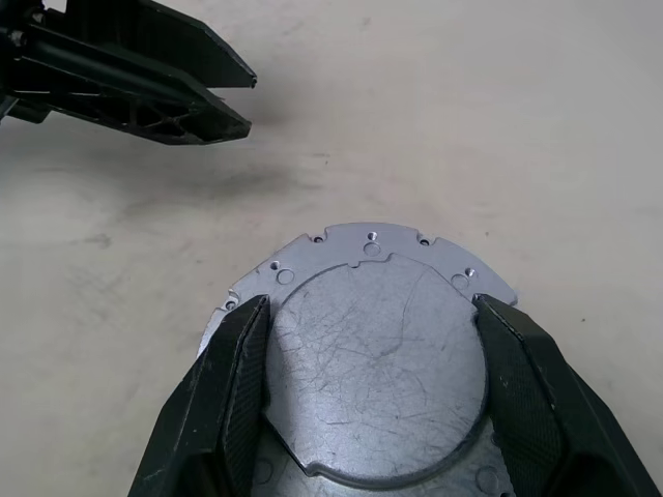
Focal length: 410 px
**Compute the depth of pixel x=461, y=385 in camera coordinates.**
91 mm.

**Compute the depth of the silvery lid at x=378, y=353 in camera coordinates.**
96 mm.

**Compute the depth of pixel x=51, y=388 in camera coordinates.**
119 mm.

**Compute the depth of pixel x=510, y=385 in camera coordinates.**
82 mm.

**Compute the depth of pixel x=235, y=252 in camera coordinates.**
148 mm.

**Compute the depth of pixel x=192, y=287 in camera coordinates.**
139 mm.

